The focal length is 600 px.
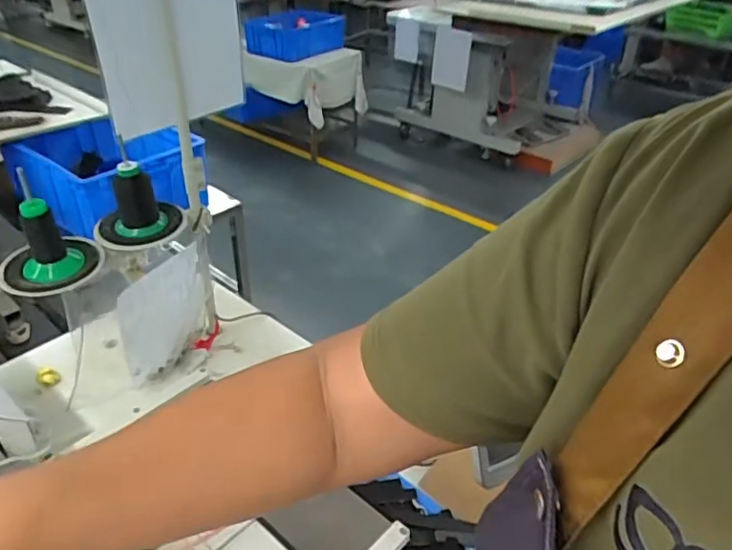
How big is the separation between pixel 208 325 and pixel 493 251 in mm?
830

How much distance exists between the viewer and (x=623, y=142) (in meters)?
0.266

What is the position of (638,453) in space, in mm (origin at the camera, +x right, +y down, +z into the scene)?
(101, 66, 227)

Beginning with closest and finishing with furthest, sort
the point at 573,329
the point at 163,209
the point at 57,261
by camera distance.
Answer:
the point at 573,329
the point at 57,261
the point at 163,209

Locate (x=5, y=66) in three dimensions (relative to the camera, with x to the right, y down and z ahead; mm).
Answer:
(-1243, -717, 2012)

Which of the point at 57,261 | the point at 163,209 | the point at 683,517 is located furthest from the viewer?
the point at 163,209

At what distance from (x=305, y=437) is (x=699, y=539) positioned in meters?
0.212

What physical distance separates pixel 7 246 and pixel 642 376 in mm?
2212

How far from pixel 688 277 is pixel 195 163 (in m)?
0.759

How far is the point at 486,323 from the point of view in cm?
29.4

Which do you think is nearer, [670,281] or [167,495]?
[670,281]

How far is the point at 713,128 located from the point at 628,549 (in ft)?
0.523

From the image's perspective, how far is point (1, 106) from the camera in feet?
5.652

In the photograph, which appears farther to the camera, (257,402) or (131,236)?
(131,236)

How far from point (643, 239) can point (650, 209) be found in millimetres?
12

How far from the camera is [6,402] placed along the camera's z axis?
0.676m

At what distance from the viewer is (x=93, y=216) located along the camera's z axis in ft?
4.675

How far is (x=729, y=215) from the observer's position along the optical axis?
220 mm

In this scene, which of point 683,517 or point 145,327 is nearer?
point 683,517

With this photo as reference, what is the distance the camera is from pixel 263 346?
1.054m

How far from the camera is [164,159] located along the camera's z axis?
1.493 metres

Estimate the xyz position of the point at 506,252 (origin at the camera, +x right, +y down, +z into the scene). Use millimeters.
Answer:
(68, -11, 291)

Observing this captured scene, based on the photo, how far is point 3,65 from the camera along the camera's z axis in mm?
2009
